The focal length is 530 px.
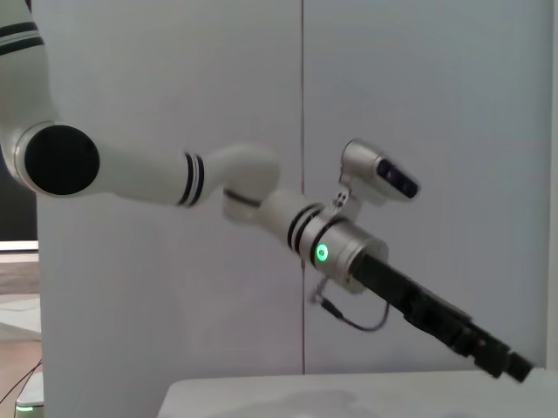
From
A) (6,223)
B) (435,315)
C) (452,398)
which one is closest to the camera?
(435,315)

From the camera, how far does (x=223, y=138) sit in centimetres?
76.3

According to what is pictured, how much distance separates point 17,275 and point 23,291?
0.175m

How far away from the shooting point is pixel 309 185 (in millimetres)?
780

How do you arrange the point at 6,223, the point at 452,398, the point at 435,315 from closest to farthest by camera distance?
the point at 435,315 < the point at 452,398 < the point at 6,223

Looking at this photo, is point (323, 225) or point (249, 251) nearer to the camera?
point (323, 225)

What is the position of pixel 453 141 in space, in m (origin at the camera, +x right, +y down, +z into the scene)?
(0.254, -0.105, 0.799)

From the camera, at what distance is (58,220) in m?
0.744

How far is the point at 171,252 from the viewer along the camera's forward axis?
76.2 centimetres

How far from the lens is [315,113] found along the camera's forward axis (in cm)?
77.6

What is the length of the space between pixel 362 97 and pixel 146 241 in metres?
0.379

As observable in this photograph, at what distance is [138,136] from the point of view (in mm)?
751

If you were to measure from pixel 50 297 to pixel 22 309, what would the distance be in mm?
492

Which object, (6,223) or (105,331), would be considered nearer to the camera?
(105,331)

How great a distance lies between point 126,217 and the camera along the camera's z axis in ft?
2.469

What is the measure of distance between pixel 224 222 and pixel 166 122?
6.51 inches

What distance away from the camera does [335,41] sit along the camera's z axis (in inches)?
30.46

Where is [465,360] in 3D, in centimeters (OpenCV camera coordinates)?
(27.5, 22.8, 81.2)

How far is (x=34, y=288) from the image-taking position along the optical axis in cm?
335.7

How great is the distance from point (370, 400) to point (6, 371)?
6.983ft

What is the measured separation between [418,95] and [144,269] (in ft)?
1.561

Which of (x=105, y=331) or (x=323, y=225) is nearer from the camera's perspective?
(x=323, y=225)

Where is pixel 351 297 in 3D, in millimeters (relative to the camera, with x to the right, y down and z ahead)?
(101, 130, 794)
